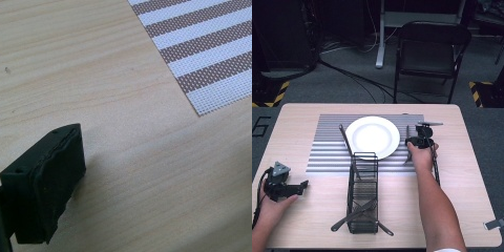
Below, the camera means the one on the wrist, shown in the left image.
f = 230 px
Please determine how far apart the spot at pixel (67,145) and the spot at pixel (50,96) are. I need it in cm. Roughly is fine. Number only.

6

Please determine how far apart the spot at pixel (192,39) and the spot at pixel (170,82) are. I need it in cm. Roughly is fine. Number only.

4

Please determine how far apart the spot at pixel (51,101) and the spot at pixel (34,160) are. I need it in cm. Roughly is fine. Number only.

6

Am I right that the spot at pixel (192,39) is closer to the camera than the spot at pixel (67,145), or not? (Y/N)

N.

Which is closest to the camera between the spot at pixel (170,82) and the spot at pixel (34,160)?

spot at pixel (34,160)

please estimate depth for the spot at pixel (216,83)
I need it in cm. Roughly is fine. Number only.

12

